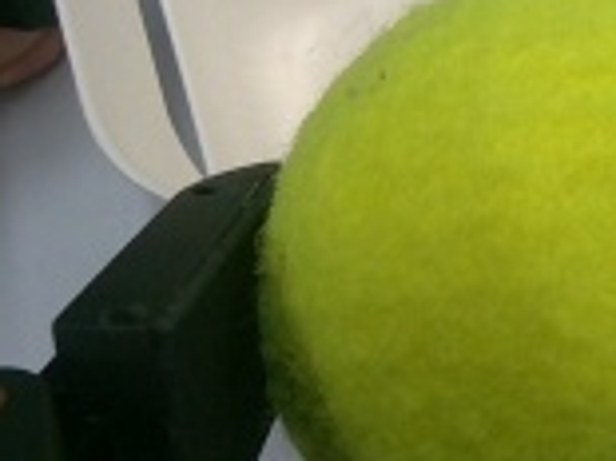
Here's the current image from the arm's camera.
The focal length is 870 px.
camera-to-tennis ball at column 594, row 288 distance: 6 cm
range to the spot at pixel column 93, row 121: 16 cm
the spot at pixel column 129, row 423 camera depth: 8 cm
distance from camera to the spot at pixel column 443, row 355: 7 cm
